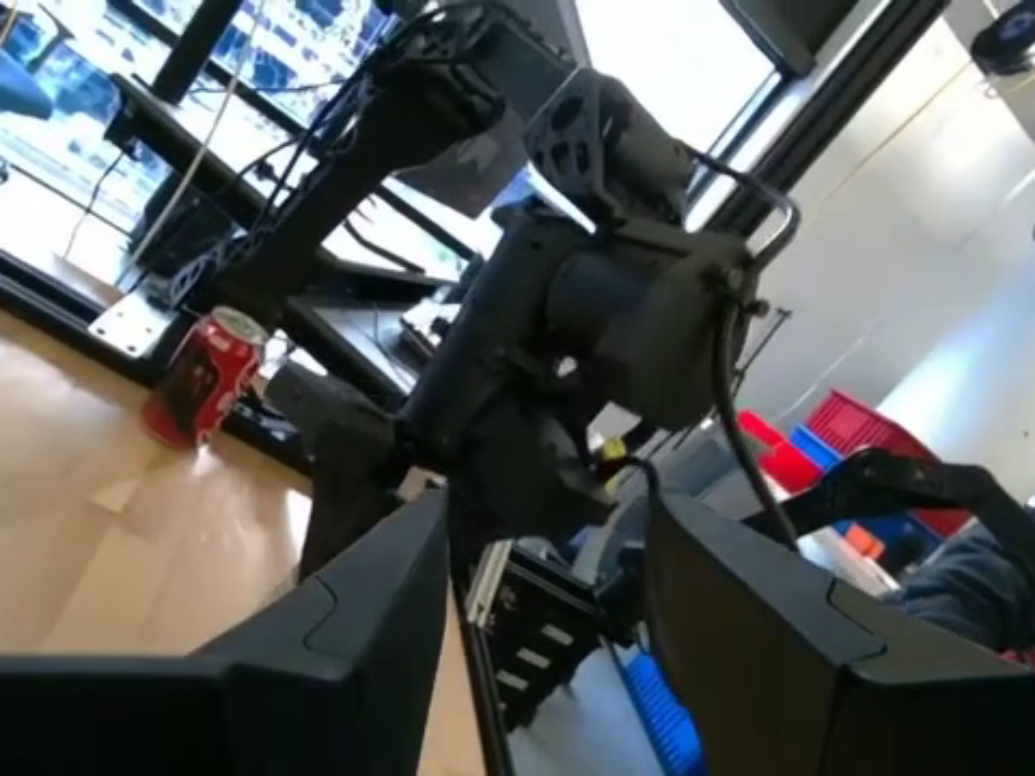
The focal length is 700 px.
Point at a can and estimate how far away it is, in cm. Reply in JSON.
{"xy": [221, 354], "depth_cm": 58.7}
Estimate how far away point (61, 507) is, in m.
0.479
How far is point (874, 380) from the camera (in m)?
3.398
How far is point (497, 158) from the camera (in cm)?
124.0
